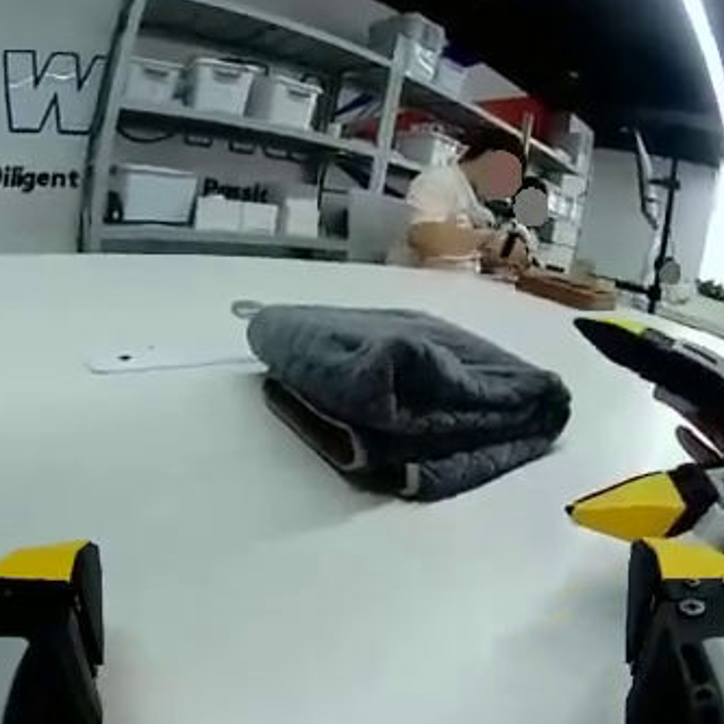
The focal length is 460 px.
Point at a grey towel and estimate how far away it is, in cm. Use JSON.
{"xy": [403, 398], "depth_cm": 22.9}
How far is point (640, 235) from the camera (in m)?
5.257
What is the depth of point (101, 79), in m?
1.892
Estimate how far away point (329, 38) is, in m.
2.061
